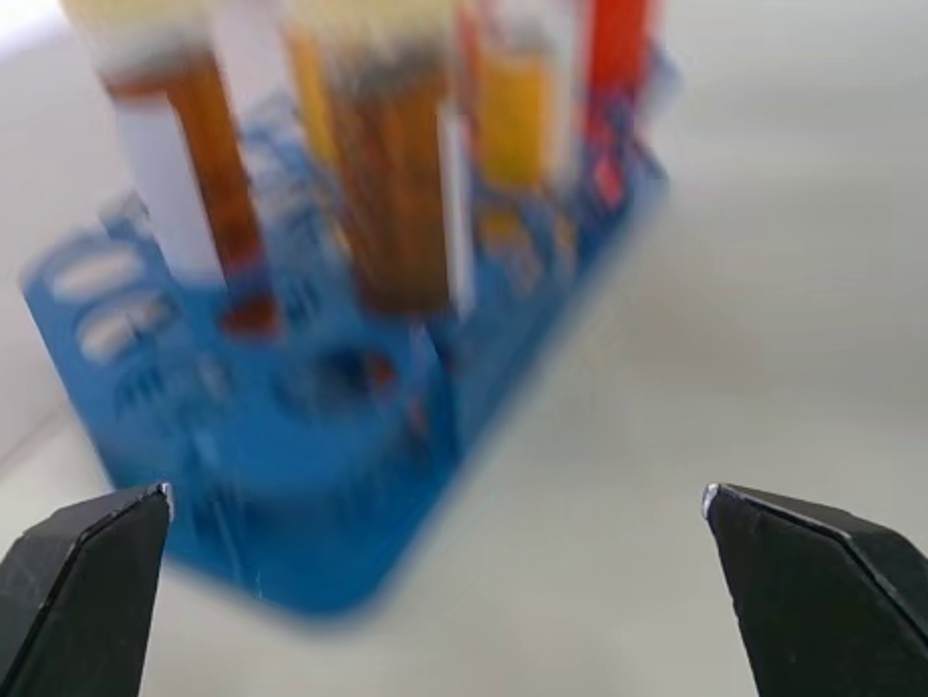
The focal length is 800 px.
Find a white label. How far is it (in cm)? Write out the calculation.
Position in the image: (156, 142)
Edge pixels: (143, 102), (195, 284)
Span in pixels = √((195 - 143)² + (284 - 102)²) = 189 px
True span ≈ 4.7 cm
Distance = focal length × true span / span in pixels = 800 × 4.7 / 189 = 19.9 cm
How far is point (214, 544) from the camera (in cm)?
18.3
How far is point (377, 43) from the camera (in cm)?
15.2
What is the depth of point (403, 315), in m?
0.188
